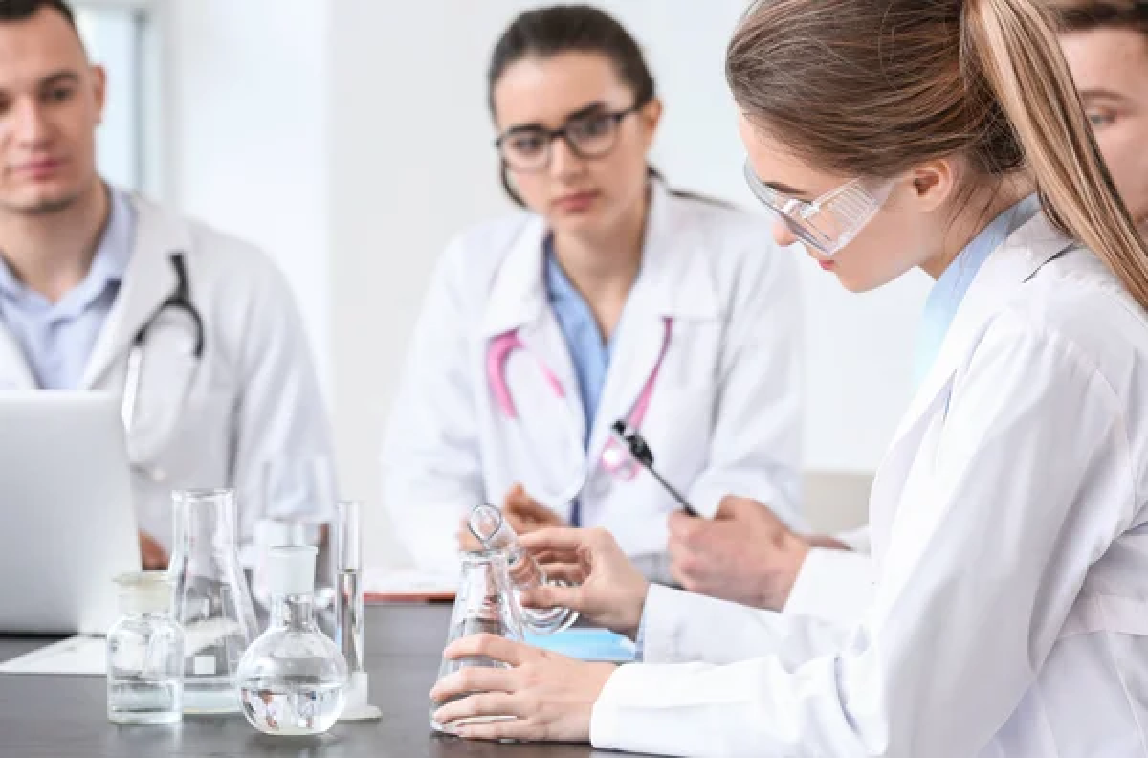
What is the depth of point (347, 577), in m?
1.876
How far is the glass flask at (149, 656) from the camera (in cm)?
184.0
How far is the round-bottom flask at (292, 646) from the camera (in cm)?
177.2
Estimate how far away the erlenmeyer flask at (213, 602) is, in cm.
187.6
